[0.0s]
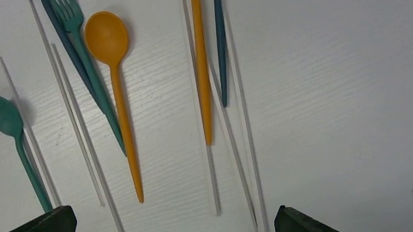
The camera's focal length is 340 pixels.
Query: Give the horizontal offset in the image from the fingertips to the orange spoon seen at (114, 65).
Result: 55 millimetres to the left
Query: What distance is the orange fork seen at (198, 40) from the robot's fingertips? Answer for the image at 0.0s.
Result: 187 millimetres
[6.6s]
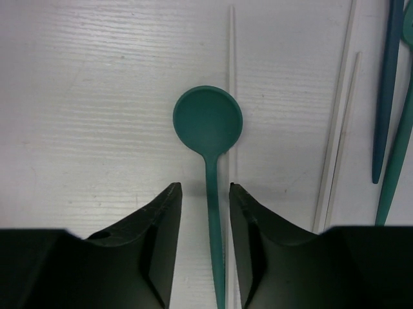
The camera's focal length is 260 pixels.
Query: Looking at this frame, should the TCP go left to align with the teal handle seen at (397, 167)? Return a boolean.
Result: false
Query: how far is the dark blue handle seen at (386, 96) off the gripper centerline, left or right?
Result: 115 millimetres to the right
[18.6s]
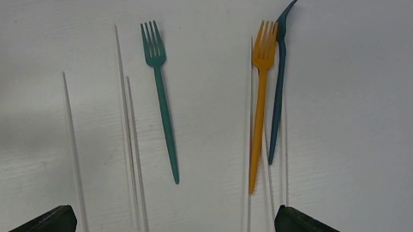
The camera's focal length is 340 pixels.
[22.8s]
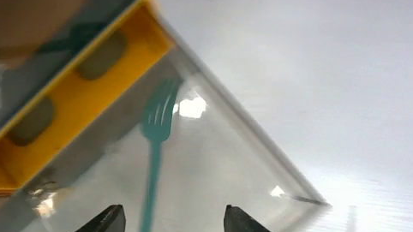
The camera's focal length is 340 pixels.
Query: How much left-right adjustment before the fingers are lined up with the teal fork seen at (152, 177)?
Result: 21 millimetres to the left
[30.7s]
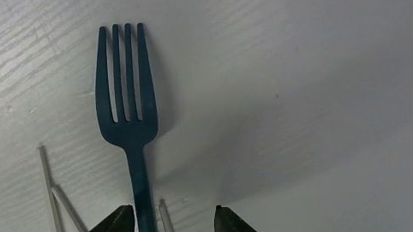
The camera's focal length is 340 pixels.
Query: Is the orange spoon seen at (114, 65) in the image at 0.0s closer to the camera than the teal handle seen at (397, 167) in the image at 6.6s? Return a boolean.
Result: false
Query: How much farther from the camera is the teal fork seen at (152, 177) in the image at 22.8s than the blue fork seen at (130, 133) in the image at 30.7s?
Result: 190 millimetres
